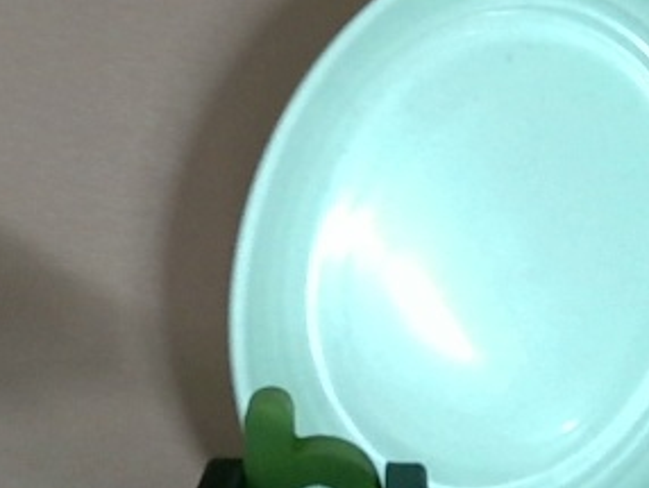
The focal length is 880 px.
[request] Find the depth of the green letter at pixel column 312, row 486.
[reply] approx. 162 mm
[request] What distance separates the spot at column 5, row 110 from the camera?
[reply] approx. 203 mm
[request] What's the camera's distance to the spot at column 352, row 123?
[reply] approx. 231 mm
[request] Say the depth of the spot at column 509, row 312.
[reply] approx. 268 mm
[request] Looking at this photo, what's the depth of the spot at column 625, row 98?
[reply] approx. 270 mm
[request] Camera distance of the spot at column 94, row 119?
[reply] approx. 212 mm
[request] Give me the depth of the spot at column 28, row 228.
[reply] approx. 210 mm
